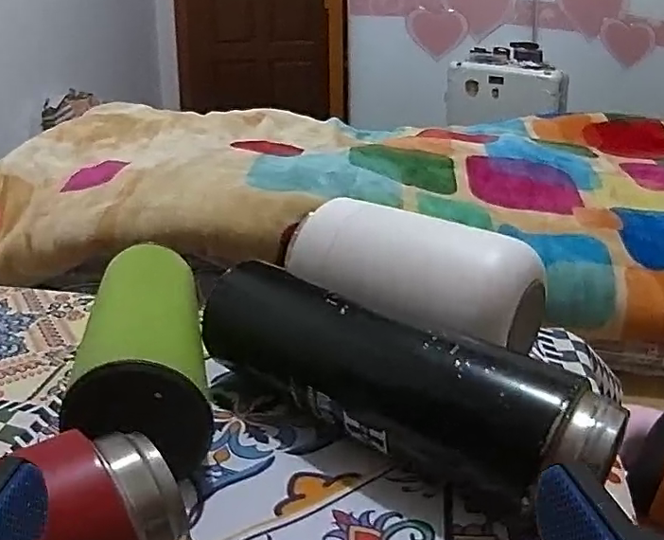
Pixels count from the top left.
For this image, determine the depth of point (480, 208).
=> approx. 688 millimetres
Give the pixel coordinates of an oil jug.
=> There isn't an oil jug in this view.
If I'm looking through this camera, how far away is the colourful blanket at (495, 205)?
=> approx. 711 millimetres
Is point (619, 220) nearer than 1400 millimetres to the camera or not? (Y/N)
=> Y
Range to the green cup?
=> approx. 233 millimetres
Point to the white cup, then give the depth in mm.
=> (410, 263), 290 millimetres
